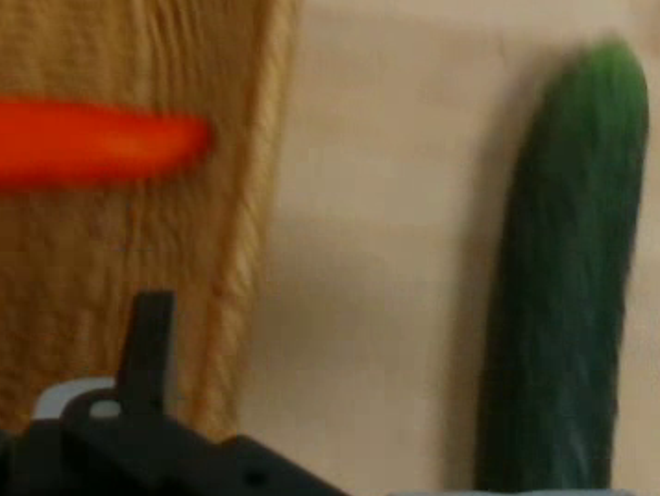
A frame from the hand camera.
Find the distance between point (15, 256) and the camera. A rough figure will do. -> 34 cm
Tell me: point (281, 2) or point (34, 304), which is nearer the camera? -> Point (281, 2)
Where along the depth axis is point (132, 145), counting from the camera? A rough figure will do. -> 33 cm
How far does the camera sit from point (317, 123)? A rough figure will do. -> 36 cm
